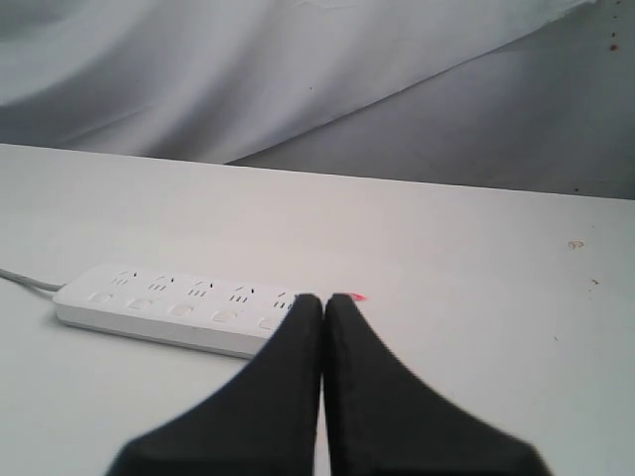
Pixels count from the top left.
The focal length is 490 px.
Query: The power strip at (201, 312): left or right of the hand?
Result: Left
Query: How far should the end effector advance along its axis to be level with the power strip at (201, 312), in cm? A rough figure will do.
Result: 26 centimeters
